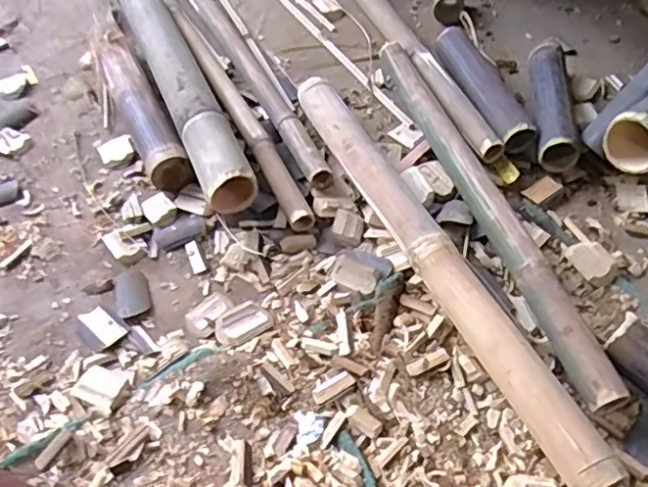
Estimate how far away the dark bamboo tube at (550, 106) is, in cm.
88.7
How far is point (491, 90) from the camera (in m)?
0.878
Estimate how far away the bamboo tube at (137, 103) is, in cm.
90.8
